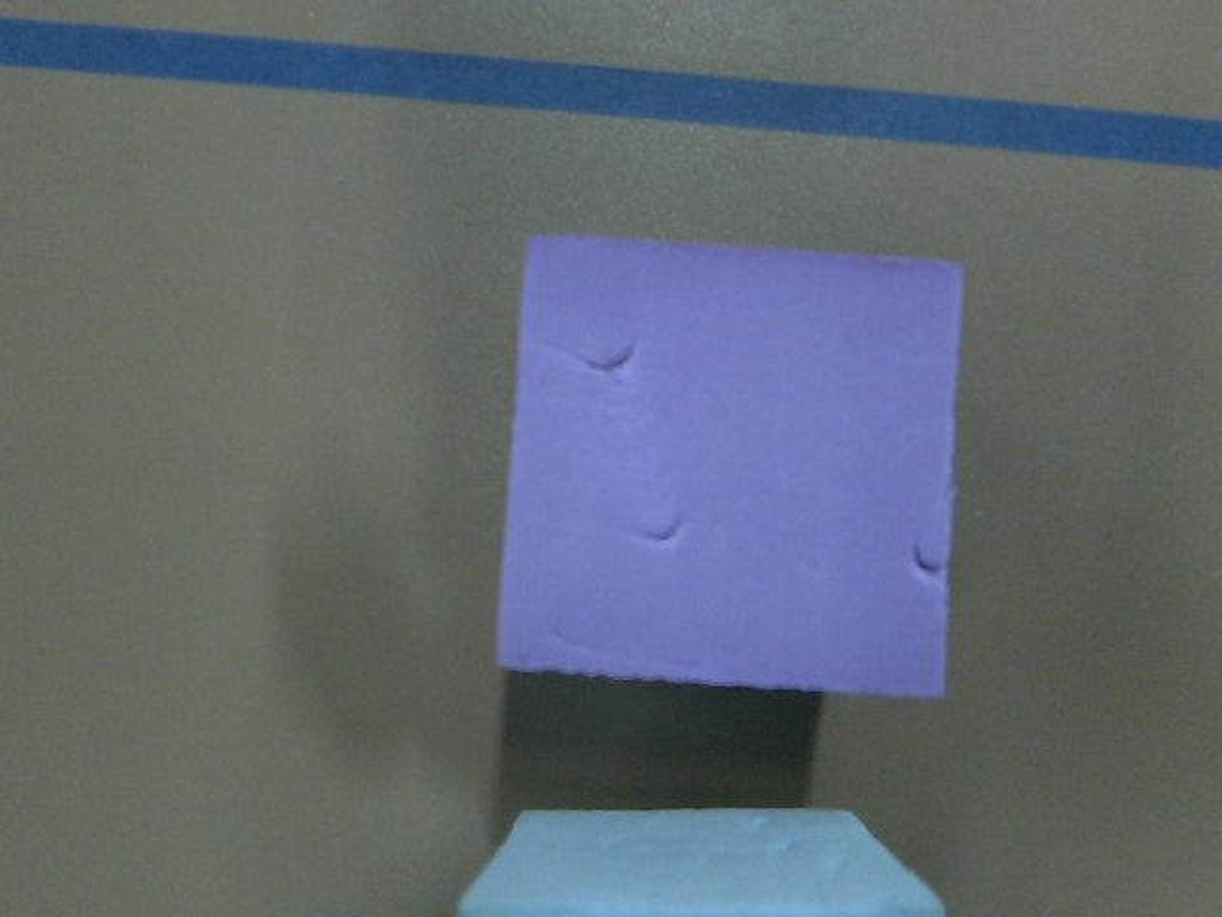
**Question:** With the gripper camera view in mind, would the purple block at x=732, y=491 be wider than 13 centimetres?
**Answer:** No.

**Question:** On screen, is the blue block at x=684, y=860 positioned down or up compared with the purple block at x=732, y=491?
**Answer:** Down.

